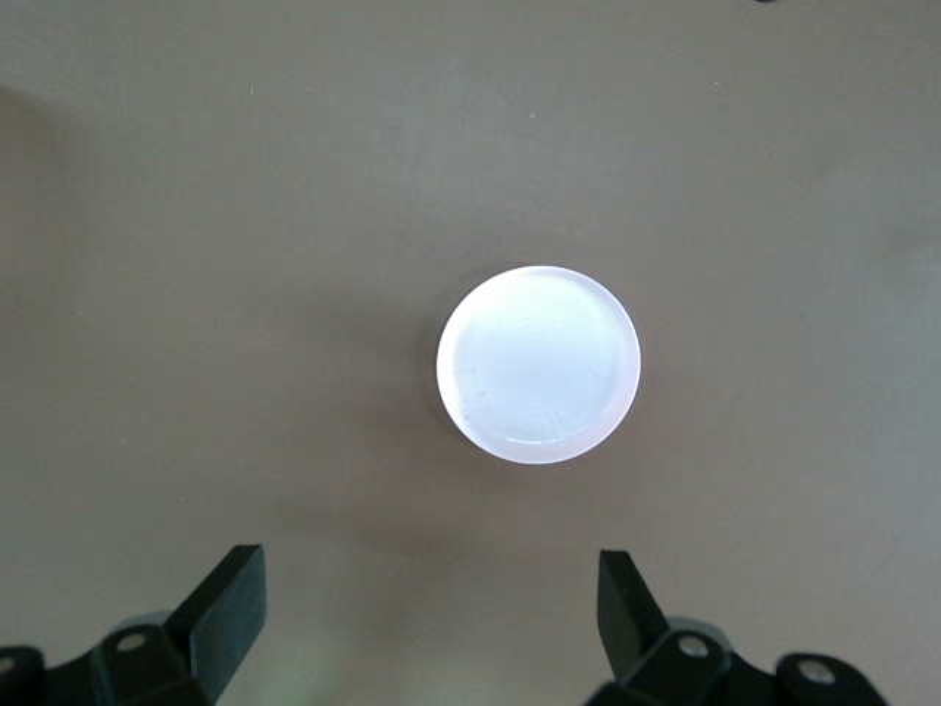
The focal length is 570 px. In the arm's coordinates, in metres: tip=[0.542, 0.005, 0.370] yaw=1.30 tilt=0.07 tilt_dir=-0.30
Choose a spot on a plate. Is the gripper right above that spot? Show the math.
Plate: at (540, 346)
Spot straight below the gripper: (459, 344)
Offset right in the image ≈ 0.075 m
Offset up in the image ≈ -0.003 m
Image right, in the arm's axes = (cos(yaw), sin(yaw)) = (cos(1.30), sin(1.30)) = (0.267, 0.964)
Image up, in the arm's axes = (-sin(yaw), cos(yaw)) = (-0.964, 0.267)
Move = offset right × image right + offset up × image up = 0.075 × (0.267, 0.964) + (-0.003) × (-0.964, 0.267) = (0.023, 0.071) m
Goal = tip + move = (0.542, 0.005) + (0.023, 0.071) = (0.565, 0.076) m
Distance to move = √(0.023² + 0.071²) = 0.075 m
Lined up (within 0.02 m)? 0.075 ≥ 0.02, so no
